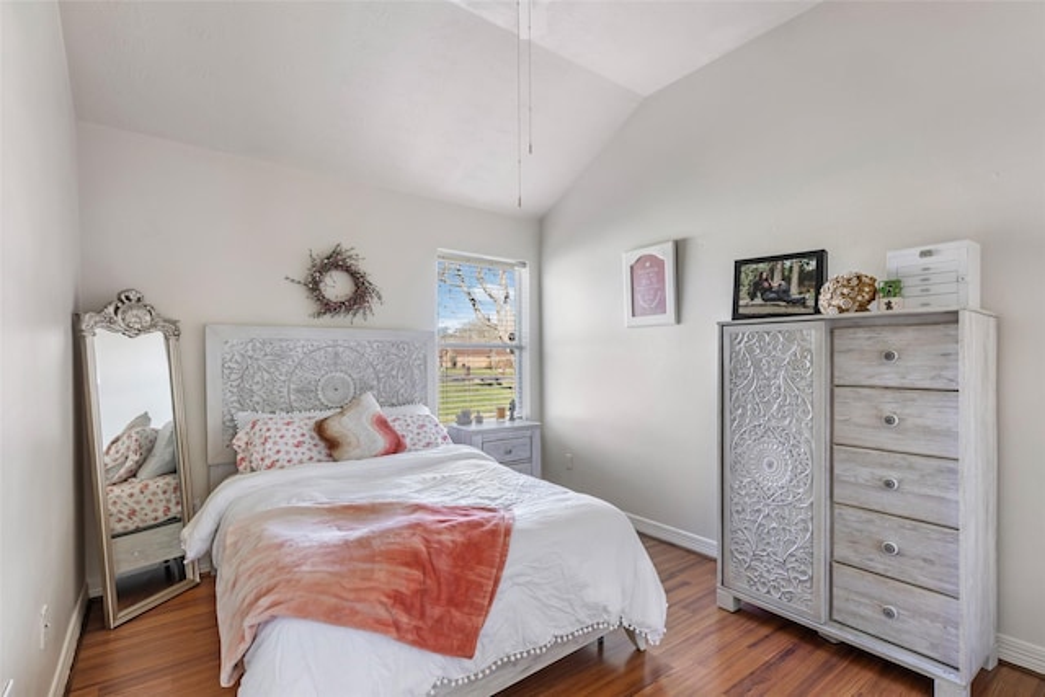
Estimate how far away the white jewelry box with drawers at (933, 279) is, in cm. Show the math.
Edges: (885, 274), (981, 274)
Real span ~ 39.3 cm
Span in the image = 981 - 885 = 96 px
Focal length ~ 510 px
Depth = focal length * real span / span in the image = 510 * 39.3 / 96 = 208.8 cm
